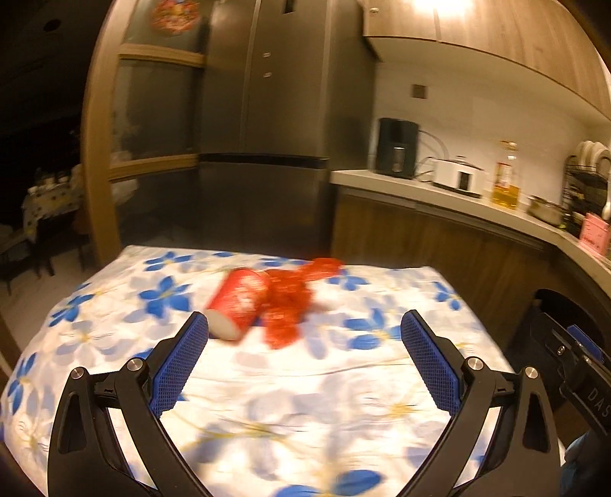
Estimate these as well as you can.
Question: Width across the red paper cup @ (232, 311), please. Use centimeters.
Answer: About 5.5 cm.

